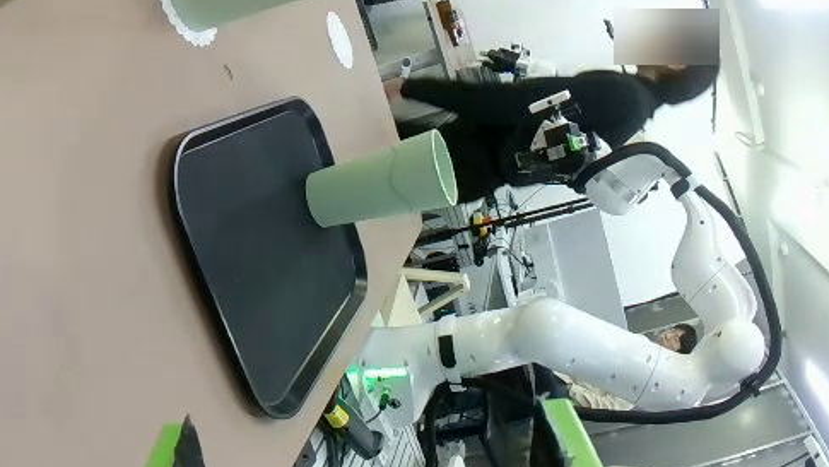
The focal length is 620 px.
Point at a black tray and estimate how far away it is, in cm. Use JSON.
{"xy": [281, 277], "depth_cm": 59.5}
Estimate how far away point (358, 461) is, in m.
0.983
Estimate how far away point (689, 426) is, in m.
3.429
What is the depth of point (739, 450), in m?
3.038
